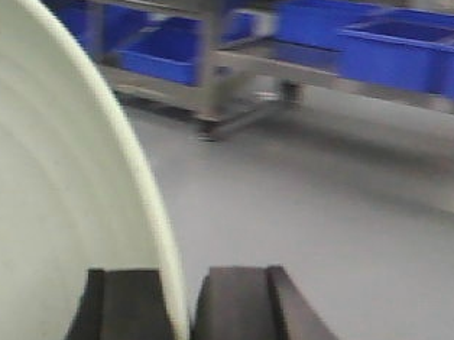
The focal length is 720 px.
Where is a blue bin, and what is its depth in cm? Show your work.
Position in the image: (310, 18)
Opposite edges: (326, 48), (332, 0)
Apparent size = sqrt((332 - 326)^2 + (48 - 0)^2) = 48 px
Actual size: about 18.3 cm
Depth = focal length * actual size / apparent size = 720 * 18.3 / 48 = 274.5 cm
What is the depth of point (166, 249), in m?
0.117
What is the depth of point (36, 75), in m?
0.151
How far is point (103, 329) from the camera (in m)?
0.100
